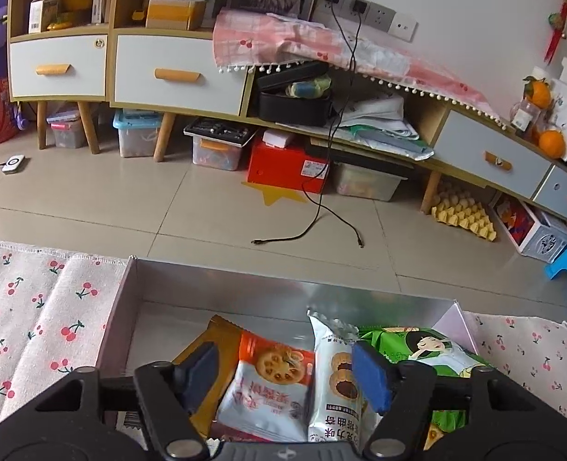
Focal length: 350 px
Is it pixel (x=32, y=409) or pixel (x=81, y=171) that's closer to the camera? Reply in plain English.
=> That would be pixel (x=32, y=409).
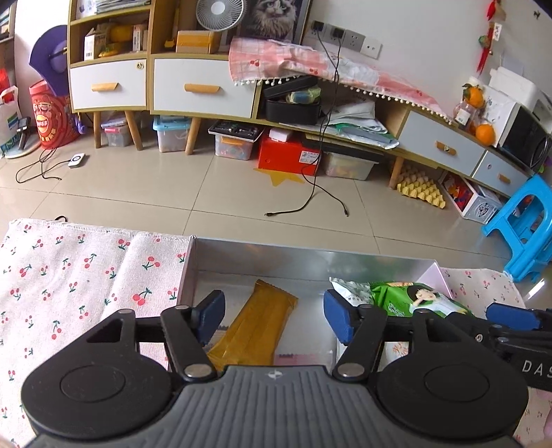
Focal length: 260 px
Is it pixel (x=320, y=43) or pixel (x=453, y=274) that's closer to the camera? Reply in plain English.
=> That would be pixel (x=453, y=274).
